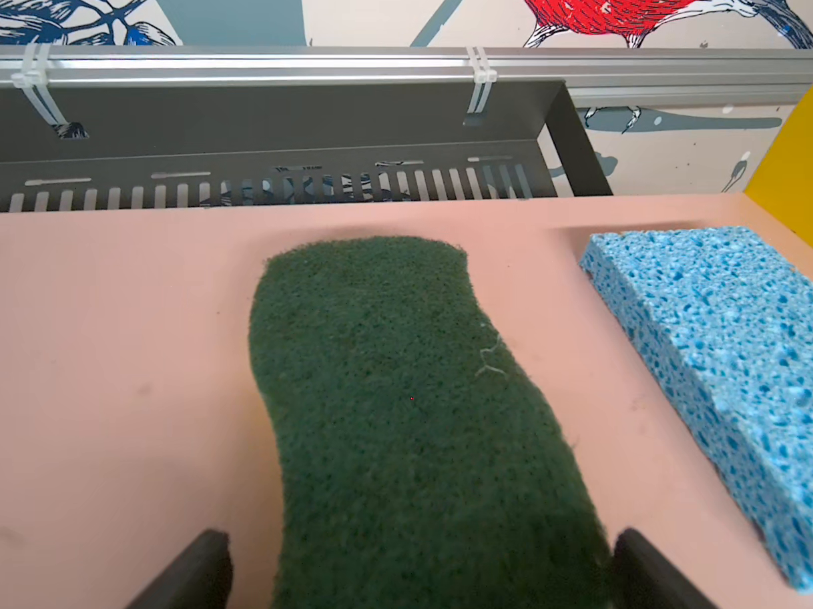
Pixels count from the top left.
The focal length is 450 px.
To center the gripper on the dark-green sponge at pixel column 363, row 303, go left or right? left
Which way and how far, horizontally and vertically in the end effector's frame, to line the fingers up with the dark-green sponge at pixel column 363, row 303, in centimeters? left by 1.6 / up by 2.4
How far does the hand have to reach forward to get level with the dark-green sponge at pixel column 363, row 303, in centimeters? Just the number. 5.8
